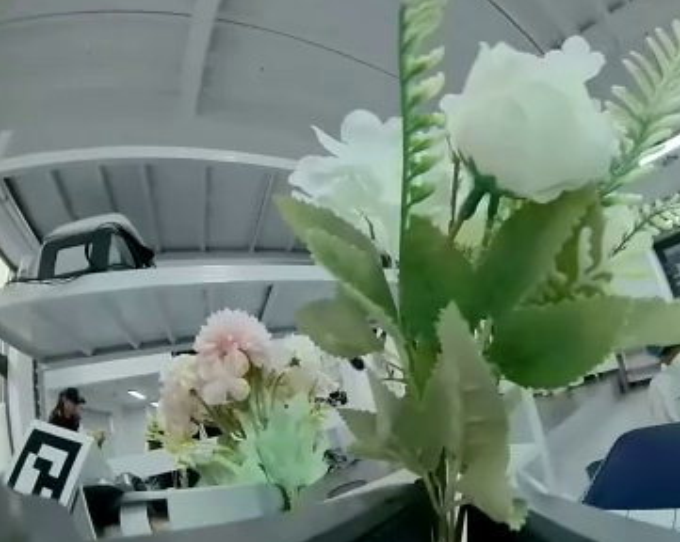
(1) Is the surface at (396, 535) farther from the camera than the surface at (294, 215), or is it the other way around? Use a full sentence.
Solution: Out of the surface at (396, 535) and the surface at (294, 215), the one further from the camera is the surface at (294, 215).
(2) How far does the surface at (204, 352) lie from the point of view of this shot, in cm? Use a full sentence.
Solution: From where the picture was taken, the surface at (204, 352) is about 22.9 cm away.
(3) Quick one: depth of the surface at (415, 260), in cm? Use a full sentence.
Solution: The camera is separated from the surface at (415, 260) by 9.0 cm.
